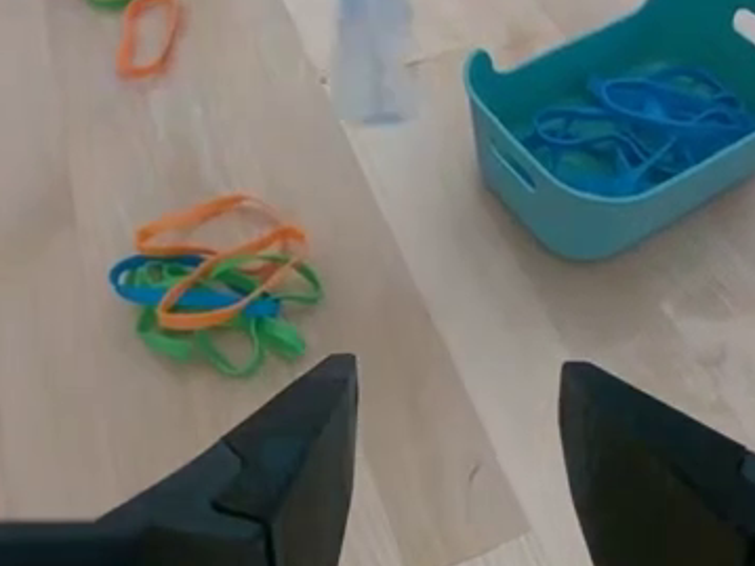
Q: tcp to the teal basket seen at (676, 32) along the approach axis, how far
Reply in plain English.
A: Something like 274 mm.
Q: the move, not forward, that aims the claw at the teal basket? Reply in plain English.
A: 131 mm right and 46 mm up in the tool frame.
